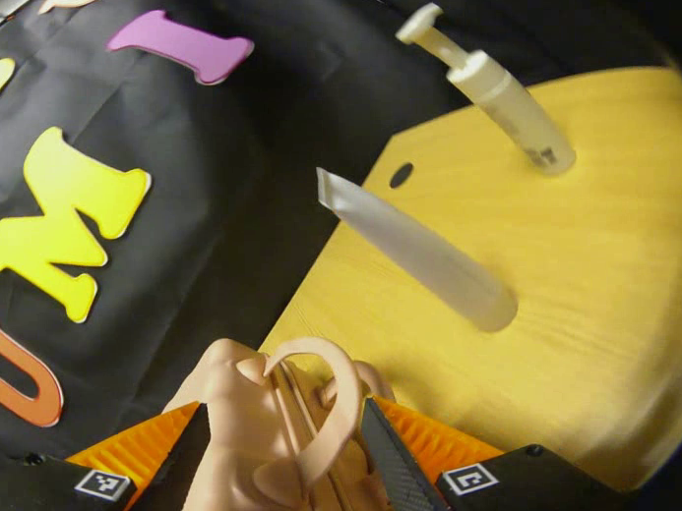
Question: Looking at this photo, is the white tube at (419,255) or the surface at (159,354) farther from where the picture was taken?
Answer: the surface at (159,354)

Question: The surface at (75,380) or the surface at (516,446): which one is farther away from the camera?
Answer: the surface at (75,380)

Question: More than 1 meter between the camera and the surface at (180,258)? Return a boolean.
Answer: false

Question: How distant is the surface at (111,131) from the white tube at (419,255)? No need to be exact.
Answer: 0.54 meters

